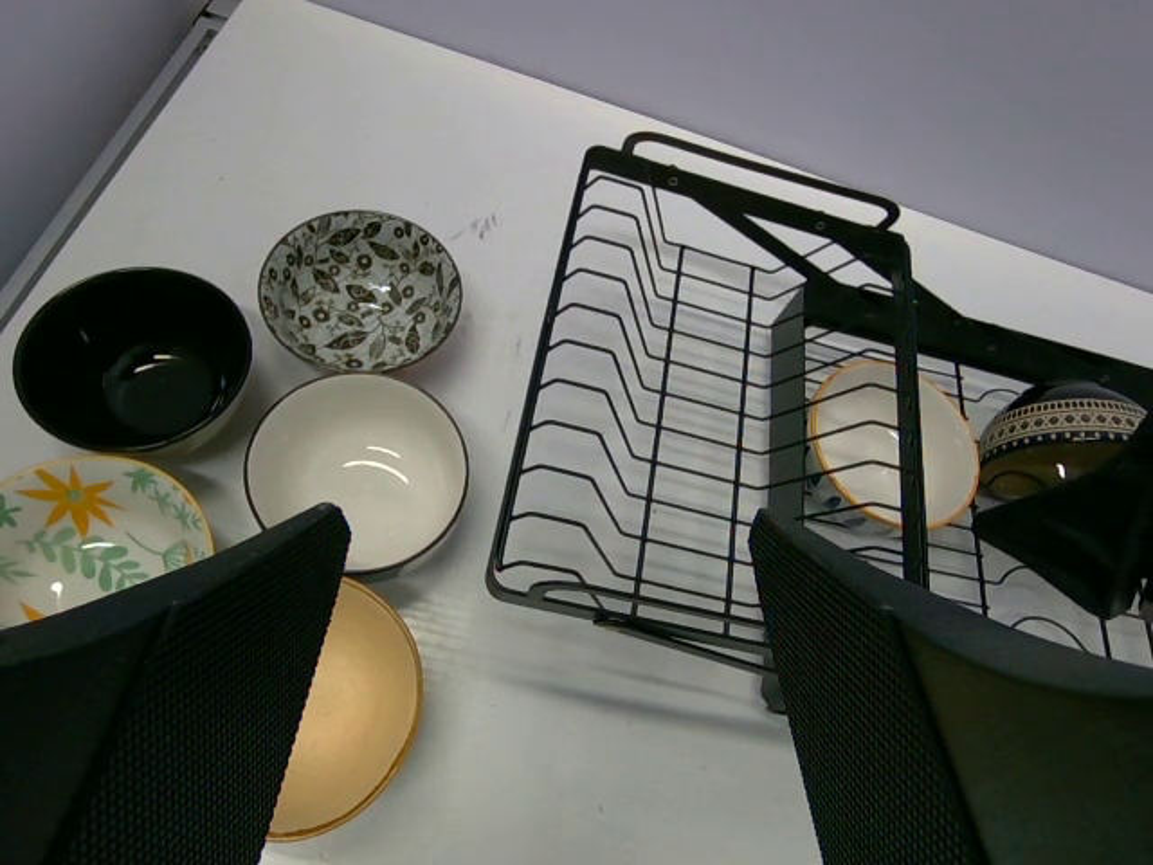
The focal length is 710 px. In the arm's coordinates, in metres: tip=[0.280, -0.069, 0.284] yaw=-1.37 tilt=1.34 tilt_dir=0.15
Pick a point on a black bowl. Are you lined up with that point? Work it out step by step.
Black bowl: at (134, 361)
Spot straight below the gripper: (451, 680)
Offset right in the picture ≈ -0.203 m
Offset up in the picture ≈ 0.168 m
Picture right, in the arm's axes = (cos(yaw), sin(yaw)) = (cos(-1.37), sin(-1.37)) = (0.199, -0.980)
Picture up, in the arm's axes = (-sin(yaw), cos(yaw)) = (0.980, 0.199)
Move = offset right × picture right + offset up × picture up = -0.203 × (0.199, -0.980) + 0.168 × (0.980, 0.199) = (0.124, 0.232) m
Goal = tip + move = (0.280, -0.069) + (0.124, 0.232) = (0.404, 0.163) m
Distance to move = √(0.124² + 0.232²) = 0.263 m
Lined up (within 0.02 m)? 0.263 ≥ 0.02, so no
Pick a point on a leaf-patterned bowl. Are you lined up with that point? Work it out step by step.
Leaf-patterned bowl: at (357, 283)
Spot straight below the gripper: (451, 680)
Offset right in the picture ≈ -0.086 m
Offset up in the picture ≈ 0.249 m
Picture right, in the arm's axes = (cos(yaw), sin(yaw)) = (cos(-1.37), sin(-1.37)) = (0.199, -0.980)
Picture up, in the arm's axes = (-sin(yaw), cos(yaw)) = (0.980, 0.199)
Move = offset right × picture right + offset up × picture up = -0.086 × (0.199, -0.980) + 0.249 × (0.980, 0.199) = (0.227, 0.134) m
Goal = tip + move = (0.280, -0.069) + (0.227, 0.134) = (0.507, 0.065) m
Distance to move = √(0.227² + 0.134²) = 0.264 m
Lined up (within 0.02 m)? 0.264 ≥ 0.02, so no
